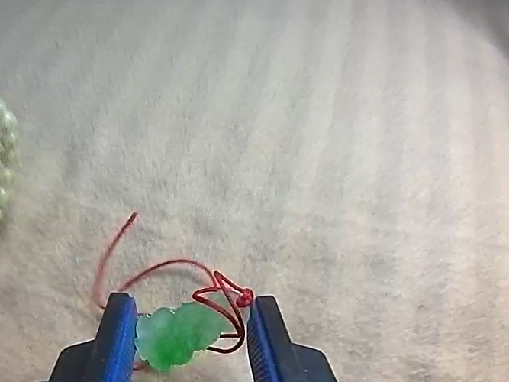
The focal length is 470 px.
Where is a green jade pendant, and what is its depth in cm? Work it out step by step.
Location: (171, 338)
Edges: (168, 308), (192, 358)
Span in the image = √((192 - 168)² + (358 - 308)²) = 55 px
Physical span ≈ 1.5 cm
Distance = focal length × physical span / span in the image = 470 × 1.5 / 55 = 12.8 cm
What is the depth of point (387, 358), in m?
0.14
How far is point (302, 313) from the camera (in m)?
0.15
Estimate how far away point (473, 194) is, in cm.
16.6
